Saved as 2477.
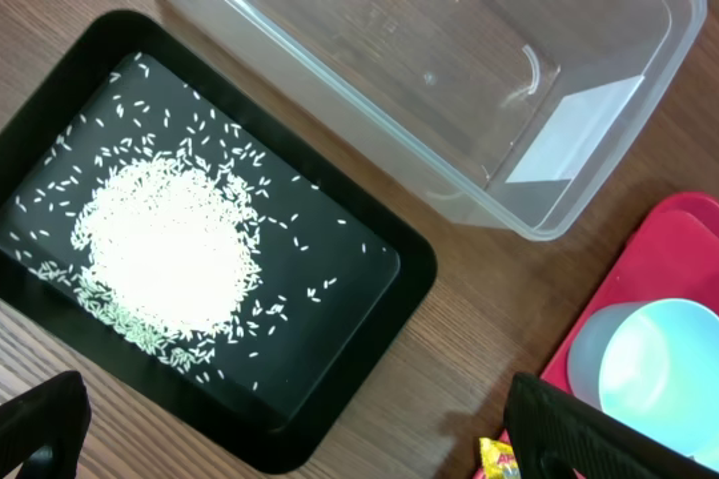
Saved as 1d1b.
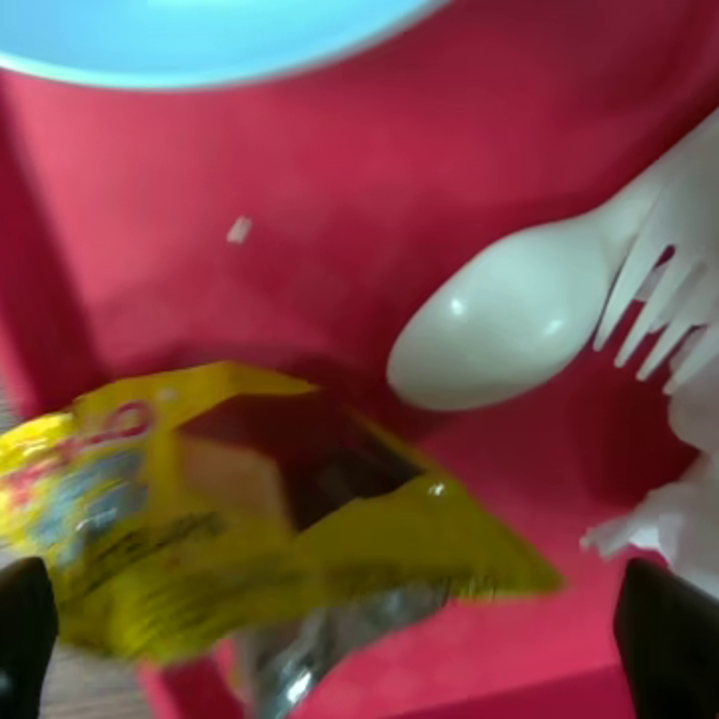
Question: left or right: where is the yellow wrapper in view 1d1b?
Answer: left

